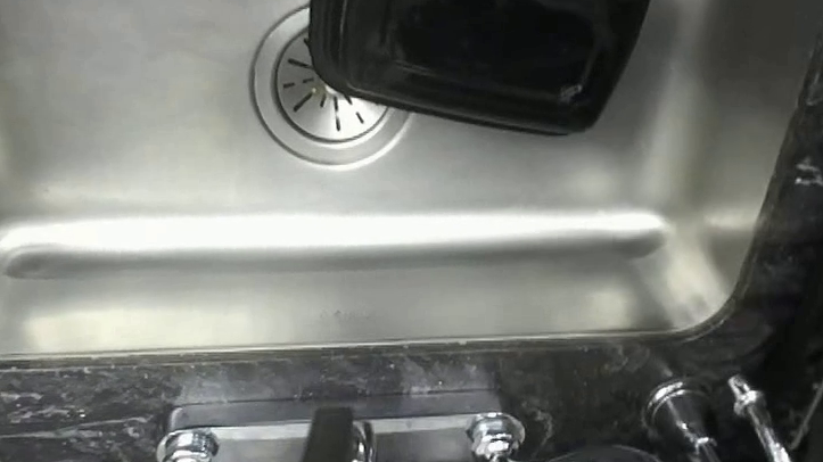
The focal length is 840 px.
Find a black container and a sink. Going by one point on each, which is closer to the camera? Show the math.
Black container: pixel (486, 25), depth ≈ 51.1 cm
Sink: pixel (134, 150), depth ≈ 59.2 cm
Depths: 51.1 < 59.2
Closer to the camera: black container
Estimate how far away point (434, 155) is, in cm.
59.4
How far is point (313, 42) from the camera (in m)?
0.53
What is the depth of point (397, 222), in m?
0.62
